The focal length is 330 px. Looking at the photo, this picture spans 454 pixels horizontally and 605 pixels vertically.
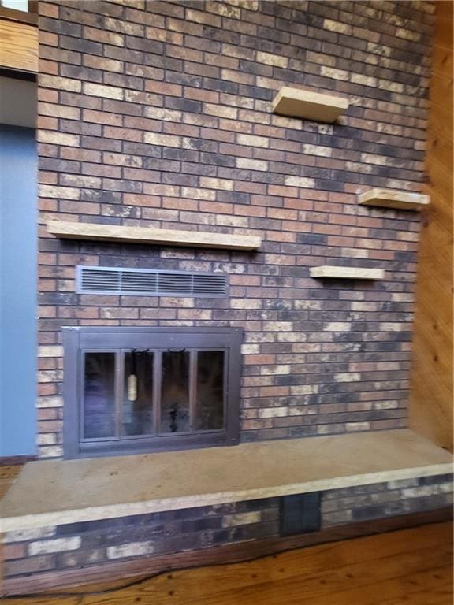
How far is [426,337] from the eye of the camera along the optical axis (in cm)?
180

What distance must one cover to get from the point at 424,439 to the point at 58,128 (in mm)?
2342

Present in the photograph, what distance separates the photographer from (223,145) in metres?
1.54

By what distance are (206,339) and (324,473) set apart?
0.78m

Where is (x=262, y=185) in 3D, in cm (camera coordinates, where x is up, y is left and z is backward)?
(58, -18, -160)

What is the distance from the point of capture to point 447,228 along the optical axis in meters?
1.70

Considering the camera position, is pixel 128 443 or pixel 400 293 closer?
pixel 128 443

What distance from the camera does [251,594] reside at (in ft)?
4.22

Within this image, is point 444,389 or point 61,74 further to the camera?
point 444,389

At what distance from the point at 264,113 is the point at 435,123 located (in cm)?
97

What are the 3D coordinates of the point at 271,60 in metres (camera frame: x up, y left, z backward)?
(1.16, -0.21, -1.56)

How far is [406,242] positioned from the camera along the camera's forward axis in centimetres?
184

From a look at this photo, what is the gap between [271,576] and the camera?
1.37 m

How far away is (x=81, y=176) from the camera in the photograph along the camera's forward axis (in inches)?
54.7

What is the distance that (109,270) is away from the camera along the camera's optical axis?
1.43m

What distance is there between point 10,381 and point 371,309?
6.80ft

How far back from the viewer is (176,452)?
1.52 metres

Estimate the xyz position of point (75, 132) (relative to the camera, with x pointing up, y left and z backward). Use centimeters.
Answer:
(72, 64, -137)

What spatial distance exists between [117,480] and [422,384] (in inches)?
64.3

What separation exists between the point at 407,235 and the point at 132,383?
5.48 feet
